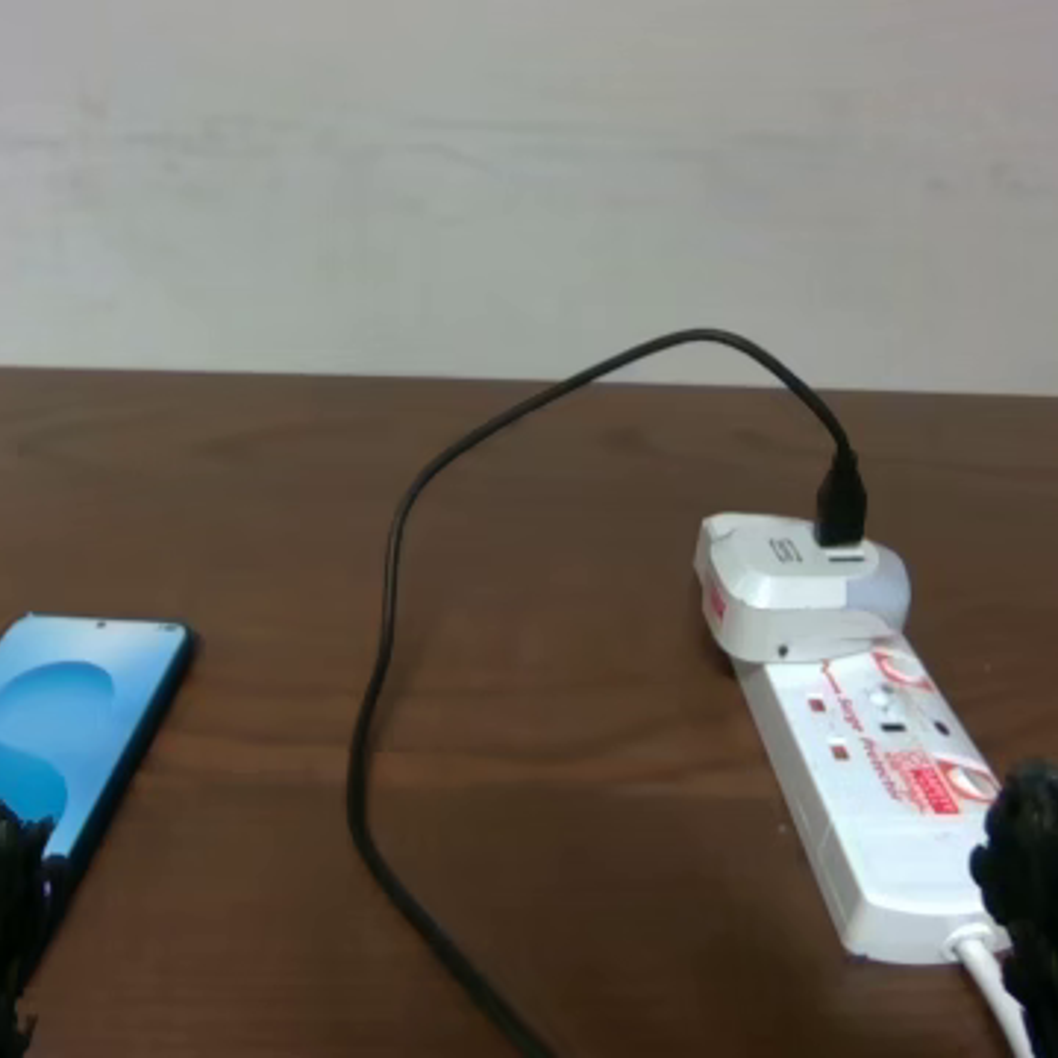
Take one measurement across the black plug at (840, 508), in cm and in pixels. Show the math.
Real size ≈ 3.5 cm
Opposite edges: (840, 451), (840, 545)
Apparent size = 545 - 451 = 94 px
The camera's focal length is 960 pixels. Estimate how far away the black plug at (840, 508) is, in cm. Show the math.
Distance from the camera = focal length * real size / apparent size = 960 * 3.5 / 94 = 35.7 cm
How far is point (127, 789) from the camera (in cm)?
31.2
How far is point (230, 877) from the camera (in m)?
0.284
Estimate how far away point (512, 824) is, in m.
0.305
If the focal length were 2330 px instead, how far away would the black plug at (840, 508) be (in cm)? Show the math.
Distance from the camera = focal length * real size / apparent size = 2330 * 3.5 / 94 = 86.8 cm
